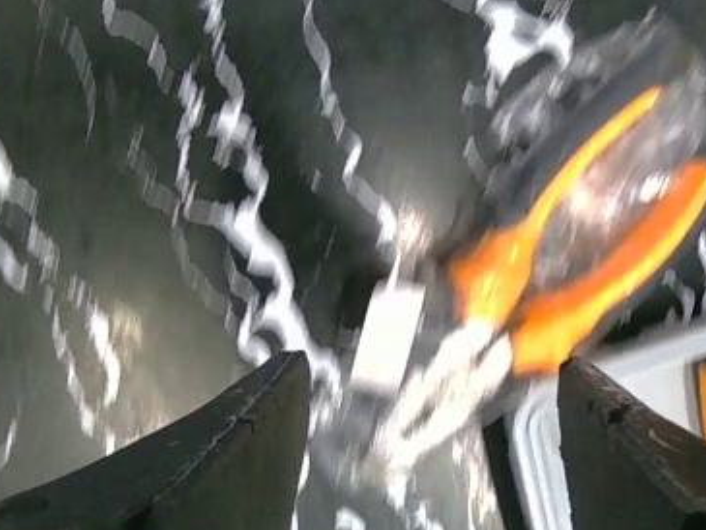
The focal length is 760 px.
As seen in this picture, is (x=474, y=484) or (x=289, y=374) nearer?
(x=289, y=374)

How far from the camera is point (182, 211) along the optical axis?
8.92 inches

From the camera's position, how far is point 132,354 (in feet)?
0.757

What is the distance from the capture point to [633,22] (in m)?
0.235

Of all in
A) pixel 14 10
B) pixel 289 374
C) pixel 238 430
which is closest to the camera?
pixel 238 430

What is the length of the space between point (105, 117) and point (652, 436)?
17.7cm

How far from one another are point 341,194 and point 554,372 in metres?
0.086

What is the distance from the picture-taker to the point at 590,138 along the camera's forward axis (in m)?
0.227

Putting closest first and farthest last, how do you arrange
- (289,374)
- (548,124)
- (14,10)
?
(289,374) < (14,10) < (548,124)

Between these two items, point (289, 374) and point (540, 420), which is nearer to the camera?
point (289, 374)

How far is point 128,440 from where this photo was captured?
234 millimetres

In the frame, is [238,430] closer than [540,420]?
Yes

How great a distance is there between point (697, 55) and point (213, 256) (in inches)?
6.64

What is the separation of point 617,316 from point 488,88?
0.274 feet

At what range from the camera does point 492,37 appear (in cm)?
23.0

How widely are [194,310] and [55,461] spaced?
6.1 cm

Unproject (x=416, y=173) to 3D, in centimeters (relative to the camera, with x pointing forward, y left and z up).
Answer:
(23.3, -2.0, 2.8)

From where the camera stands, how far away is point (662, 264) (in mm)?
229

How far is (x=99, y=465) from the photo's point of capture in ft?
0.307

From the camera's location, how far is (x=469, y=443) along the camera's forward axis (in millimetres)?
249

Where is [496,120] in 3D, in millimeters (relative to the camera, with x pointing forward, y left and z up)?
(234, -45, 45)

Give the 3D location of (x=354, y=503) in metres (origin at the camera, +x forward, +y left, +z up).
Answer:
(0.247, -0.001, -0.078)

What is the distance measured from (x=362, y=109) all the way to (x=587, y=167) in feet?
0.243
